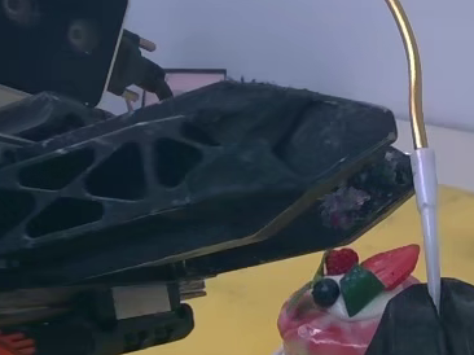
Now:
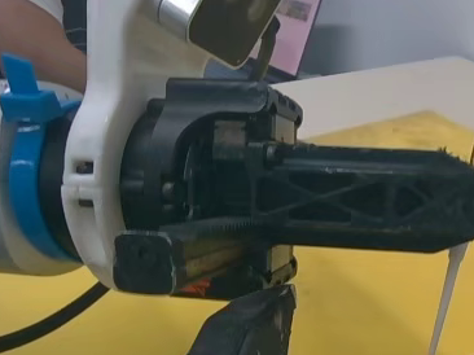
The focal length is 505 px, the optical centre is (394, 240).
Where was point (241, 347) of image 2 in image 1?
on the gripper
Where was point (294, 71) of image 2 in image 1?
hidden
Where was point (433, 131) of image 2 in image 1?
hidden
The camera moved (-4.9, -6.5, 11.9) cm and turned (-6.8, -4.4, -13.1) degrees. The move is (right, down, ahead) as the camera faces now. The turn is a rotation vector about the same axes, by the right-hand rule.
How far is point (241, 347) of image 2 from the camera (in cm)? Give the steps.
Same point in image 1: it moves with the camera, so can't triangulate
Estimated depth: about 7.2 cm
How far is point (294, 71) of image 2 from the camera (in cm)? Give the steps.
Same point in image 1: hidden, so can't triangulate
Estimated depth: about 96.4 cm
